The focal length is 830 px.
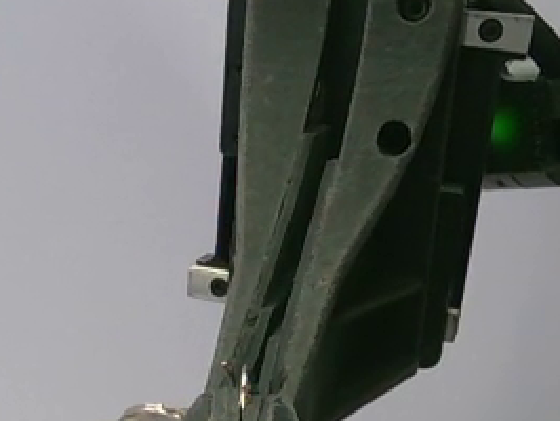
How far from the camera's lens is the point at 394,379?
0.690 ft

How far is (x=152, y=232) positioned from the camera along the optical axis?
84.4 centimetres

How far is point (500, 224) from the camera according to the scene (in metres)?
0.778

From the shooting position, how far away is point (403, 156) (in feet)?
0.626

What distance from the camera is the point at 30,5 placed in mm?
827

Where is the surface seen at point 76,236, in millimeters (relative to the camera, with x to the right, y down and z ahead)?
(-211, 29, 860)

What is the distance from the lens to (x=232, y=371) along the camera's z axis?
0.164 meters

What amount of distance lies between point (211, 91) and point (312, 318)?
0.652m

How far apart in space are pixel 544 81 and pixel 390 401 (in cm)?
55.1

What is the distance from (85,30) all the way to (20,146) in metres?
0.137

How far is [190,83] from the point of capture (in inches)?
32.02

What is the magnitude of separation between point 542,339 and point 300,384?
673mm

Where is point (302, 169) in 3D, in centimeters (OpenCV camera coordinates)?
(0.5, -0.9, 19.3)

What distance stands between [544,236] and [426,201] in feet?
1.989

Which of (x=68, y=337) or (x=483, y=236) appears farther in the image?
(x=68, y=337)

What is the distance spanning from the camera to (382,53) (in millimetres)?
198

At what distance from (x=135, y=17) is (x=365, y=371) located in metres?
0.666

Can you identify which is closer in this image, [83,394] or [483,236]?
[483,236]

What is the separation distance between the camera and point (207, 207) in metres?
0.829

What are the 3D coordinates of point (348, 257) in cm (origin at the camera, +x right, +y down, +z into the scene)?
(1.5, 1.1, 18.2)
